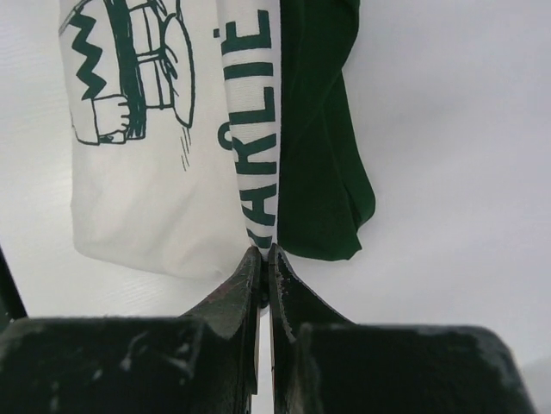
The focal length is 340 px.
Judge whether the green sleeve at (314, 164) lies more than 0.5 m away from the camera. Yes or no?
no
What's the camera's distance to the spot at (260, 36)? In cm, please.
11.3
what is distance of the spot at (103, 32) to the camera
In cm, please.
18.7
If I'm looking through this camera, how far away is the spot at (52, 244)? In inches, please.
10.3
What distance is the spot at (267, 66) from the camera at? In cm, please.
11.7
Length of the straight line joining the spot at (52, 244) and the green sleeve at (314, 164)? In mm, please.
215
